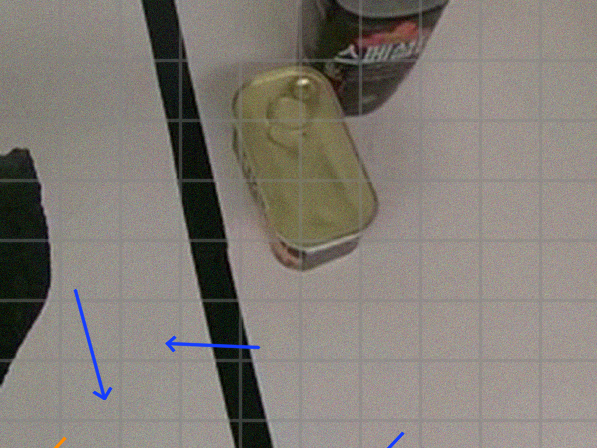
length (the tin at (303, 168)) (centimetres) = 11
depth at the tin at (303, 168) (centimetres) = 47
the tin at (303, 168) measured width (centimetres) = 6
